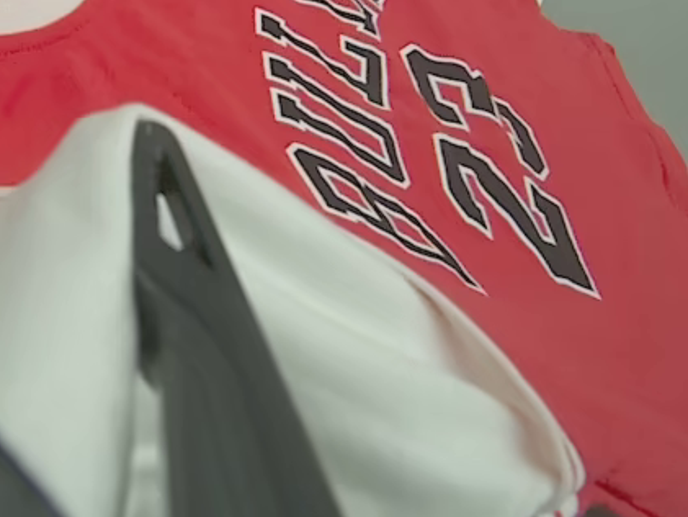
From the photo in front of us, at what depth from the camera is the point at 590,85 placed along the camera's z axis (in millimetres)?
472

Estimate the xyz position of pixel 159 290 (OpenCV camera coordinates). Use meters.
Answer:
(-0.018, 0.004, 0.080)

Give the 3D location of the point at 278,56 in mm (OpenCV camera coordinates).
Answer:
(-19, -64, 257)

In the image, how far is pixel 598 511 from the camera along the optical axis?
290 mm

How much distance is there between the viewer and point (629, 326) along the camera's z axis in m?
0.35

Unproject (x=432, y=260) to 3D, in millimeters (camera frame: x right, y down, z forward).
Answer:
(25, 0, 263)

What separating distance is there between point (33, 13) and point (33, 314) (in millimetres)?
134

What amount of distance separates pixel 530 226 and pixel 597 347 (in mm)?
45

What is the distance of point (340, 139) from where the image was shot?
260mm

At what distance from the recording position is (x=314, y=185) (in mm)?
237

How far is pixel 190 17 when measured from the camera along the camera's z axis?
0.23 metres

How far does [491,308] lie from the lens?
0.903ft

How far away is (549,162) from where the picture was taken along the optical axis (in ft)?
1.22

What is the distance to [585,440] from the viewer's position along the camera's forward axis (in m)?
0.26

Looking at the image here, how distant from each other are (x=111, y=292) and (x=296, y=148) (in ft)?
0.55

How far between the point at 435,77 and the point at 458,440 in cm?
22.2
